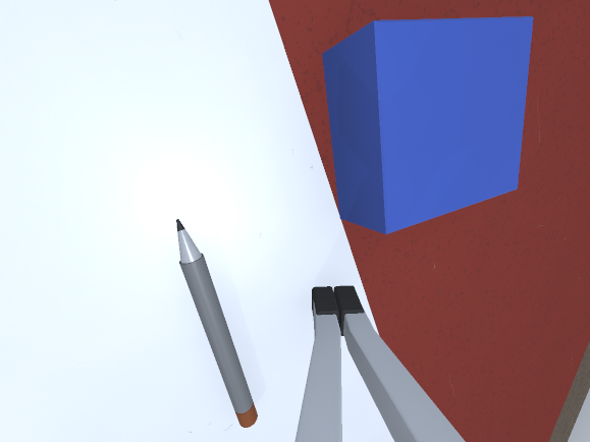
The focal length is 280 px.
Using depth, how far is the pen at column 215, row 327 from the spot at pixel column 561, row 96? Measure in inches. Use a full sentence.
The actual distance between the pen at column 215, row 327 and the spot at pixel column 561, row 96 is close to 10.0in.
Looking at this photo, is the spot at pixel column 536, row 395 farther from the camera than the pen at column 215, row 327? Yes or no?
yes
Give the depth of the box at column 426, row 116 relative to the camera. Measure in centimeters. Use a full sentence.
The depth of the box at column 426, row 116 is 10.3cm.
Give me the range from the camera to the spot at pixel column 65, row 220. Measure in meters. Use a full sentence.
The spot at pixel column 65, row 220 lies at roughly 0.090m from the camera.
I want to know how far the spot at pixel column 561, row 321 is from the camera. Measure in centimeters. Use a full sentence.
The estimated depth of the spot at pixel column 561, row 321 from the camera is 26.6cm.
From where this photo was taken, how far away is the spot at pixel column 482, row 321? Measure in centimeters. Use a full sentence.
The spot at pixel column 482, row 321 sits 21.0cm from the camera.
